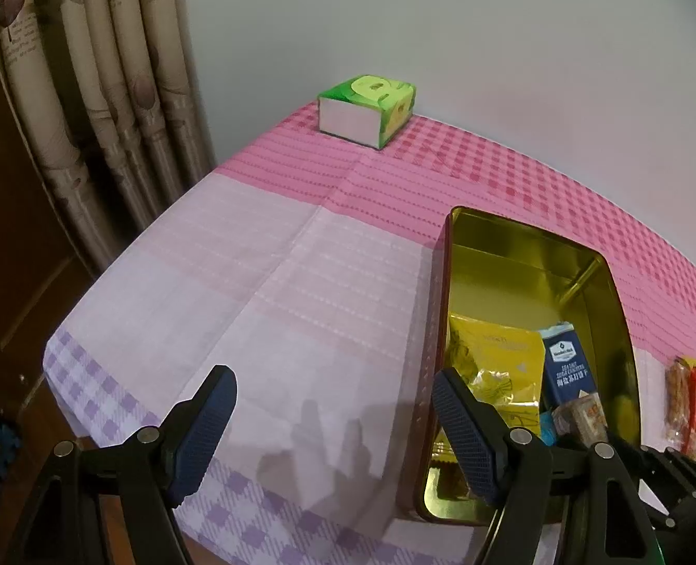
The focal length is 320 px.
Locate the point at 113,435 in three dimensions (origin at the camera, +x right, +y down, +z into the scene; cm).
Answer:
(-16.6, 11.0, 16.2)

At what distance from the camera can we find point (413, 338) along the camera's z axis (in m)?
0.236

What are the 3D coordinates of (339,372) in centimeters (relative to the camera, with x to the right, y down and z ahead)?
(-0.5, 6.2, 21.5)

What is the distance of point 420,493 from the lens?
129 mm

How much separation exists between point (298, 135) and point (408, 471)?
0.409 m

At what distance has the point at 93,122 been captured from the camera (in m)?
0.426

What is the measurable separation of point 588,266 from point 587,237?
0.375 feet

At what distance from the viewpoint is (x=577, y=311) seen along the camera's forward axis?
260 millimetres

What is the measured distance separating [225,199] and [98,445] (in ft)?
0.874

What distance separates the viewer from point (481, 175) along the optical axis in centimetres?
38.2

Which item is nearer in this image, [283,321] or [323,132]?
[283,321]

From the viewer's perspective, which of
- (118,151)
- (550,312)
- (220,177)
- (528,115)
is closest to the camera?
(550,312)

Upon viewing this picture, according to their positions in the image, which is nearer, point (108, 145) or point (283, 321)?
point (283, 321)

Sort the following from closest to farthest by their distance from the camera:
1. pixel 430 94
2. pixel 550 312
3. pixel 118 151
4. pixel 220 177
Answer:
pixel 550 312 < pixel 220 177 < pixel 430 94 < pixel 118 151

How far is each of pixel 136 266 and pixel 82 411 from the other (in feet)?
0.475

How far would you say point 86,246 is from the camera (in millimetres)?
546

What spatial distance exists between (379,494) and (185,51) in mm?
862

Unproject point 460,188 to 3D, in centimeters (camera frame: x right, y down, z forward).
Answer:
(13.6, -11.3, 35.8)

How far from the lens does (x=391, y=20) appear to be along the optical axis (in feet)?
1.224

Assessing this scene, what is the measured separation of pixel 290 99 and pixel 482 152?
1.266 feet

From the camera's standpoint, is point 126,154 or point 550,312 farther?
point 126,154

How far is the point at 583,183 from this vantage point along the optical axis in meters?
0.414

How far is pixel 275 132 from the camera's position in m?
0.407
